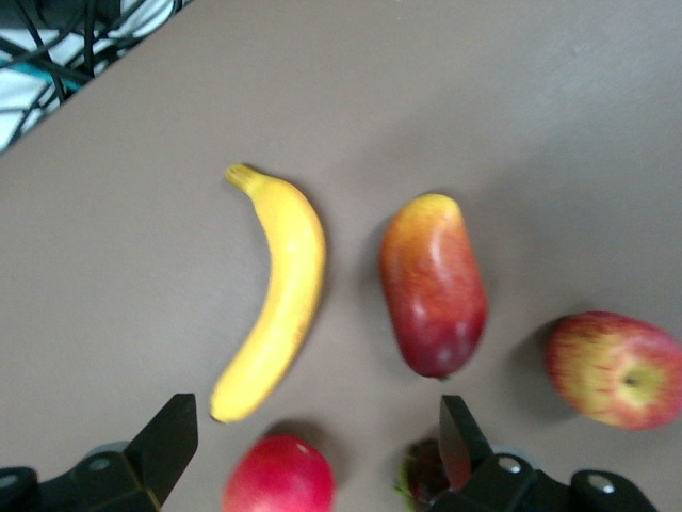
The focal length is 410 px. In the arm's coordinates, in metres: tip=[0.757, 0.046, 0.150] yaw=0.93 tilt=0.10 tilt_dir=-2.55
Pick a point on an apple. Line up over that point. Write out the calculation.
Apple: at (614, 365)
Where the gripper would land: (350, 330)
Error right in the picture ≈ 0.161 m
Error up in the picture ≈ -0.006 m
Picture right, in the arm's axes = (cos(yaw), sin(yaw)) = (cos(0.93), sin(0.93)) = (0.598, 0.802)
Picture up, in the arm's axes = (-sin(yaw), cos(yaw)) = (-0.802, 0.598)
Move = error right × picture right + error up × picture up = 0.161 × (0.598, 0.802) + (-0.006) × (-0.802, 0.598) = (0.101, 0.126) m
New position = tip + move = (0.757, 0.046) + (0.101, 0.126) = (0.858, 0.172) m
Distance to move = √(0.101² + 0.126²) = 0.161 m
Already lined up (within 0.02 m)? 0.161 ≥ 0.02, so no
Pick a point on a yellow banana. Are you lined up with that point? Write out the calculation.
Yellow banana: at (288, 218)
Where the gripper would land: (350, 330)
Error right in the picture ≈ -0.038 m
Error up in the picture ≈ 0.086 m
Picture right, in the arm's axes = (cos(yaw), sin(yaw)) = (cos(0.93), sin(0.93)) = (0.598, 0.802)
Picture up, in the arm's axes = (-sin(yaw), cos(yaw)) = (-0.802, 0.598)
Move = error right × picture right + error up × picture up = -0.038 × (0.598, 0.802) + 0.086 × (-0.802, 0.598) = (-0.092, 0.021) m
New position = tip + move = (0.757, 0.046) + (-0.092, 0.021) = (0.665, 0.067) m
Distance to move = √((-0.092)² + 0.021²) = 0.094 m
Lined up (within 0.02 m)? 0.094 ≥ 0.02, so no
